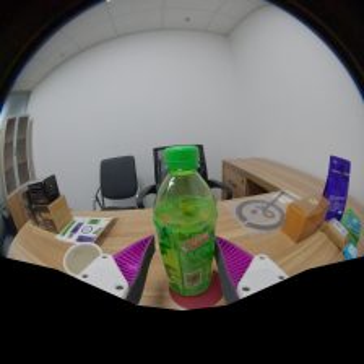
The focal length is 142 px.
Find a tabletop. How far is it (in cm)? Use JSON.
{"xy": [114, 237], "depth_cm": 29.8}
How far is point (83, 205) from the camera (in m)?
1.566
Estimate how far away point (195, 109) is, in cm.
141.8
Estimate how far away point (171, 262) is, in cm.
11.7
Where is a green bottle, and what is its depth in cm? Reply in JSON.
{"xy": [185, 228], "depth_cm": 10.0}
